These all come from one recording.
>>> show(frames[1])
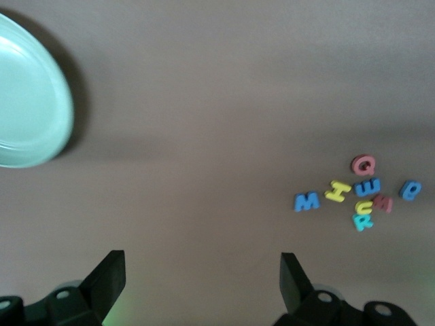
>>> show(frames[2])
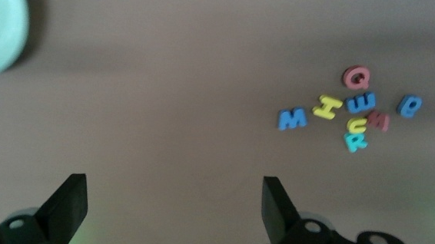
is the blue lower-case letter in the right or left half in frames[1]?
right
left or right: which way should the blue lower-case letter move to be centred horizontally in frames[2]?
left
